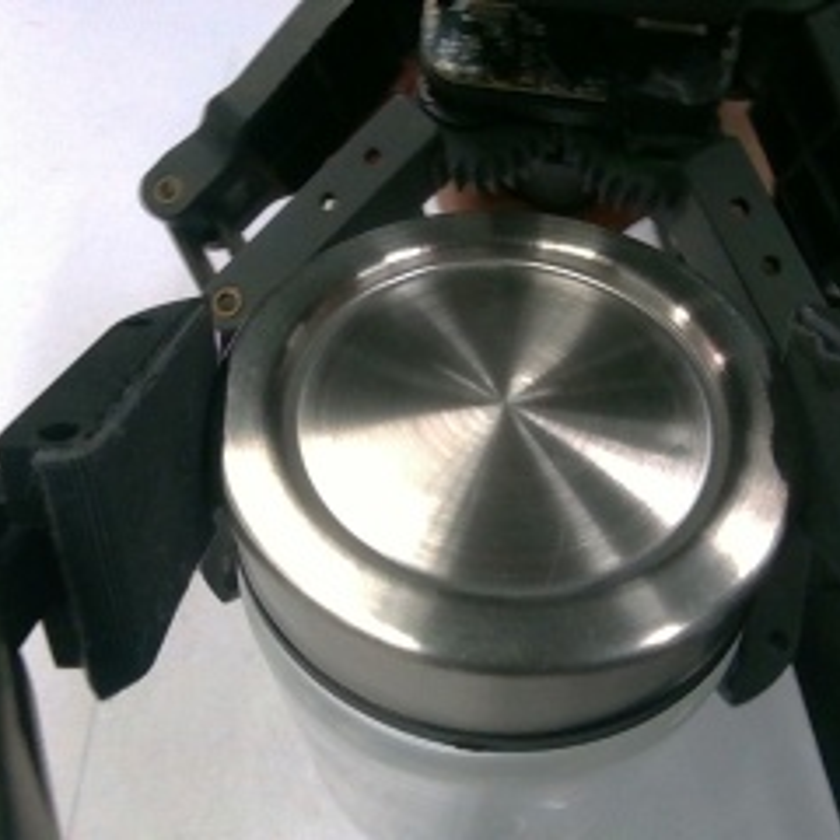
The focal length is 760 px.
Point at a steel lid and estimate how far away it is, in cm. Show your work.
Pixel: (505, 488)
Opposite edges: (235, 519), (771, 432)
Size in pixels = sqrt((771 - 235)**2 + (519 - 432)**2) = 543 px
Actual size ~ 6.2 cm
Depth = focal length * actual size / size in pixels = 760 * 6.2 / 543 = 8.7 cm
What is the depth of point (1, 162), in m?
0.36
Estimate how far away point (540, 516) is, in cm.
8.4
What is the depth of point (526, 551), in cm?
8.1
